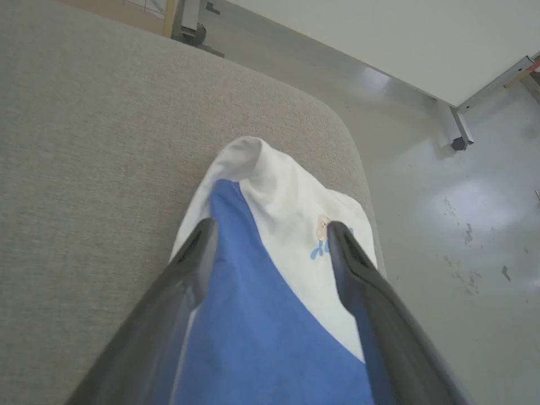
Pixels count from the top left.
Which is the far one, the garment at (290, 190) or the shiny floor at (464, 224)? The shiny floor.
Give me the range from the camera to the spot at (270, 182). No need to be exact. 0.17 m.
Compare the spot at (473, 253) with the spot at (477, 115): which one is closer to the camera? The spot at (473, 253).
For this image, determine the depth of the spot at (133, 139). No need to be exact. 0.20 m.
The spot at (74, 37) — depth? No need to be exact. 0.22 m.
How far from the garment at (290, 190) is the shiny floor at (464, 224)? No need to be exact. 1.03 m.
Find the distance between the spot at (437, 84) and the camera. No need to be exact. 1.09 m.
